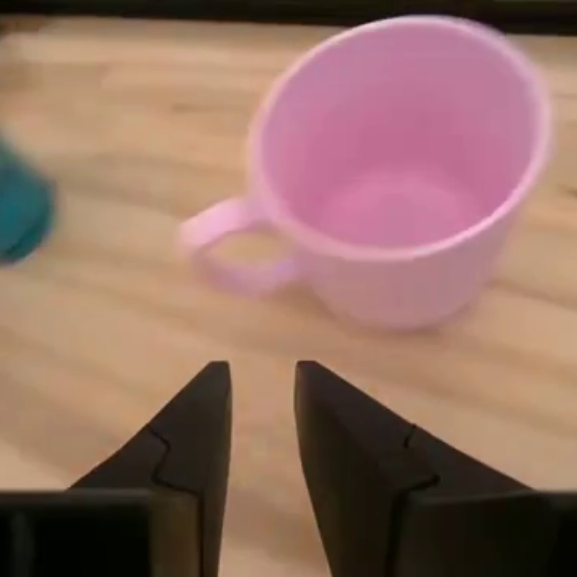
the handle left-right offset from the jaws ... 0.006 meters left.
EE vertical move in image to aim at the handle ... Up.
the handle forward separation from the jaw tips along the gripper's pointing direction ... 0.078 meters.
